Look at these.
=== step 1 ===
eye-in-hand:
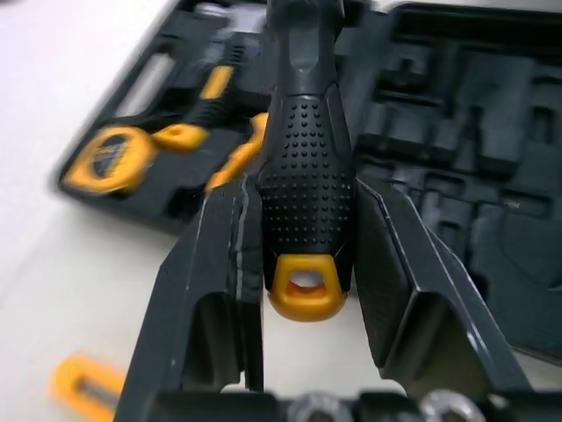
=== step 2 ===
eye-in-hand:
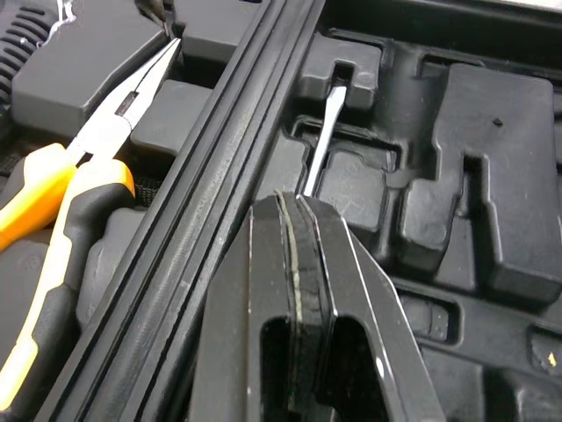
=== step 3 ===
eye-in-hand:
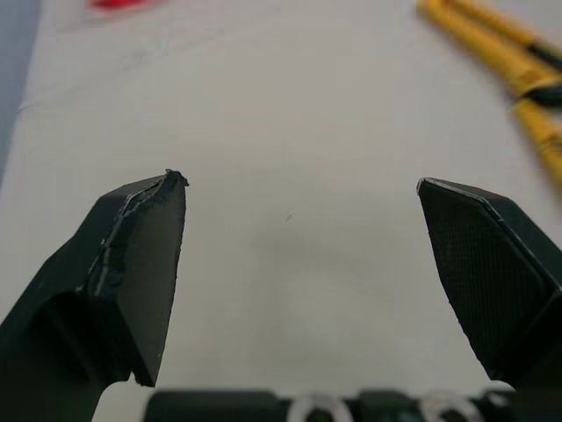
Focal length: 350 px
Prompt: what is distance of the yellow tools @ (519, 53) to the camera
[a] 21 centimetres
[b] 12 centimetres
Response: a

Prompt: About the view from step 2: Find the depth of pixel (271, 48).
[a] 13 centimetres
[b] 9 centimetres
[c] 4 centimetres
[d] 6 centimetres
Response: a

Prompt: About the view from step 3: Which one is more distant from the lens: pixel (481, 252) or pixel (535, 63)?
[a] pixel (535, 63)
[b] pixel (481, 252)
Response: a

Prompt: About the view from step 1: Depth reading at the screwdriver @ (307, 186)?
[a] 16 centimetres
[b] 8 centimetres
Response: b

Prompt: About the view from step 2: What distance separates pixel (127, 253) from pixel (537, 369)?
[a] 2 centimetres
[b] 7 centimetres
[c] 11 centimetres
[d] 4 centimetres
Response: c

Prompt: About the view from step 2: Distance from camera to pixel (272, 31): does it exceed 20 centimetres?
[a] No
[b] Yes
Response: a

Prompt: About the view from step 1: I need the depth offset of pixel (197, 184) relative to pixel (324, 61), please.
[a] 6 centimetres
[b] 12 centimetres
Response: b

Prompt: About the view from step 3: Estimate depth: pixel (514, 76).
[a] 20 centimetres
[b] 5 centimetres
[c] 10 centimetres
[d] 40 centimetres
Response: a

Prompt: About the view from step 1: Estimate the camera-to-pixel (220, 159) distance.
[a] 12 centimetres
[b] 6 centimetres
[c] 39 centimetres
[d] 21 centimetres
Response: d

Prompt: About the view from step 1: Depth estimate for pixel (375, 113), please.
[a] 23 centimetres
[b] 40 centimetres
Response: a

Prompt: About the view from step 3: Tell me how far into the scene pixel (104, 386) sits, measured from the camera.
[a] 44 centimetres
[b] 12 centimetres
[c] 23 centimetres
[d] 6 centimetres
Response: d

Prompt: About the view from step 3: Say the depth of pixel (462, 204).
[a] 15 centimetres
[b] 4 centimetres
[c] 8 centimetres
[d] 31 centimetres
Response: c

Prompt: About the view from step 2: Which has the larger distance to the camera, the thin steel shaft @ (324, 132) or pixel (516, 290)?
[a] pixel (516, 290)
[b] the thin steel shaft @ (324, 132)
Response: b

